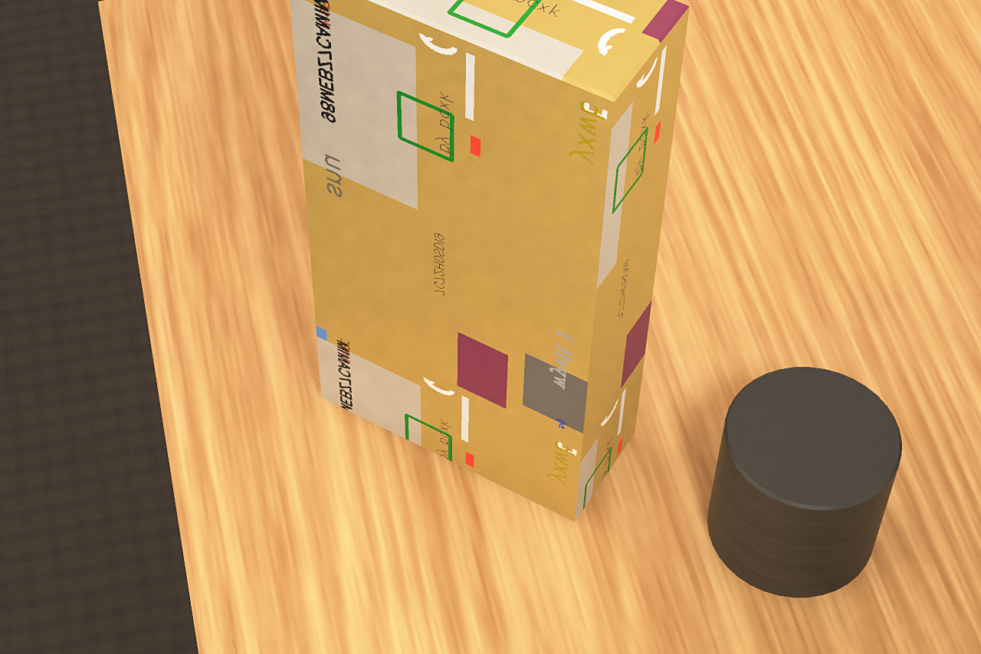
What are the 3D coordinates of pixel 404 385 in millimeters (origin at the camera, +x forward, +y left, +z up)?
(555, 24, -17)

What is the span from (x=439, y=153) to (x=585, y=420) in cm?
9.0

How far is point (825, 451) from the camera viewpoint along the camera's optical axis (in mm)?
521

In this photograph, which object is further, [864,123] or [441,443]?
[864,123]

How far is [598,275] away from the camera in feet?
1.560

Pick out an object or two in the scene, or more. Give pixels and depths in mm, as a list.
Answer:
- cylinder (802, 481): 515 mm

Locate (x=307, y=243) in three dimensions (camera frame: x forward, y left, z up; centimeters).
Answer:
(62.4, 5.8, 2.6)

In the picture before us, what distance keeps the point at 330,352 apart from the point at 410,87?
123mm

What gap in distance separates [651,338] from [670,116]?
140mm

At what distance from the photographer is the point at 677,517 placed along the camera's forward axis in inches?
22.06

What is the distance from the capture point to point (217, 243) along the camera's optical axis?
62.3cm

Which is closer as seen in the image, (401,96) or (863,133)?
(401,96)

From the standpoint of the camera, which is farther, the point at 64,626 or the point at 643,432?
the point at 64,626

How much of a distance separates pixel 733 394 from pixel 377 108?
16.9 cm

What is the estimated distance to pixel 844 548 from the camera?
528 mm

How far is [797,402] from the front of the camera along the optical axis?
0.531 meters

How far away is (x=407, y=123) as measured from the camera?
473 mm

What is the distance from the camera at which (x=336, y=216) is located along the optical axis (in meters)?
0.515
